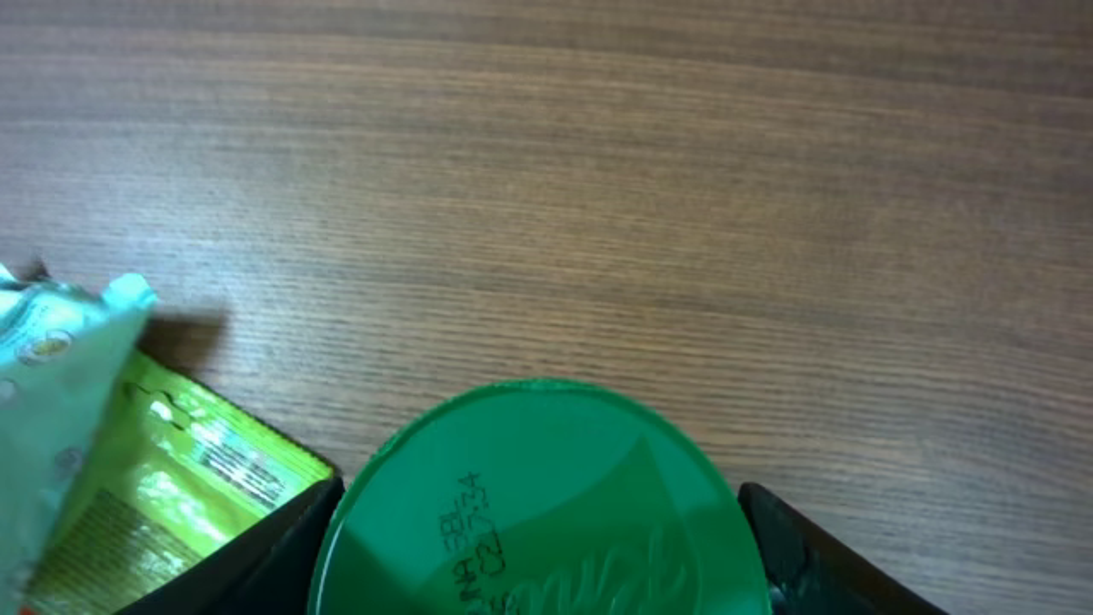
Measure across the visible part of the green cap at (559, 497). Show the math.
True size: about 5.2 cm
Opposite edges: (347, 497), (733, 497)
Size in the image = 733 - 347 = 386 px
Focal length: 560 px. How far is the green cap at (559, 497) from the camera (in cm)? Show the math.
Distance from the camera = focal length * true size / size in the image = 560 * 5.2 / 386 = 7.5 cm
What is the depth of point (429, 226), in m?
0.207
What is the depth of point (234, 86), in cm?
22.3
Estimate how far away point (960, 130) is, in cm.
20.9
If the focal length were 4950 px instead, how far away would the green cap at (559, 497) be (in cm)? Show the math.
Distance from the camera = focal length * true size / size in the image = 4950 * 5.2 / 386 = 66.7 cm
